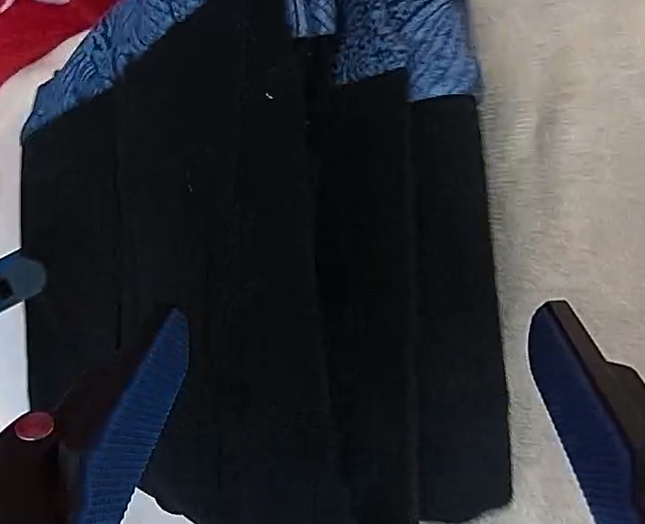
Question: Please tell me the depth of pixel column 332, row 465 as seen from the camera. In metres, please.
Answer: I'd say 0.129 metres.

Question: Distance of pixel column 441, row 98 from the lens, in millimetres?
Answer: Roughly 137 millimetres.

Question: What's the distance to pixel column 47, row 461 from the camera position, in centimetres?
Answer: 7.2 centimetres from the camera.

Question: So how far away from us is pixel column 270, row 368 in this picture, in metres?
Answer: I'd say 0.139 metres.

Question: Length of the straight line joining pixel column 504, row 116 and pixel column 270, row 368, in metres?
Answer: Just about 0.098 metres.

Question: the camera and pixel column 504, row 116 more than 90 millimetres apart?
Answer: Yes.

